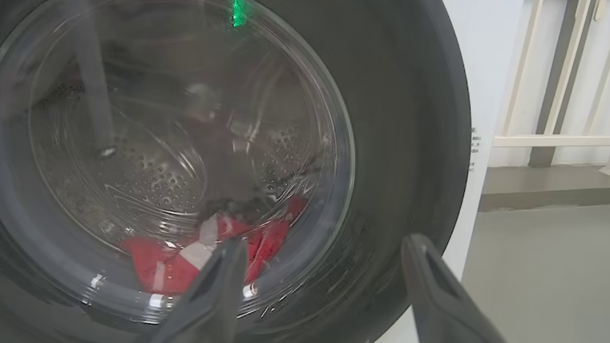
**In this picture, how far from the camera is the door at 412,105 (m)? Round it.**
0.31 m

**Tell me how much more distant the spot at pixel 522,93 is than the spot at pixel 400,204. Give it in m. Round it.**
1.12 m

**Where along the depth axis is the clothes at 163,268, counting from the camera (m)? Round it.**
0.42 m

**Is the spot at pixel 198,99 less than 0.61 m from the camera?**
Yes

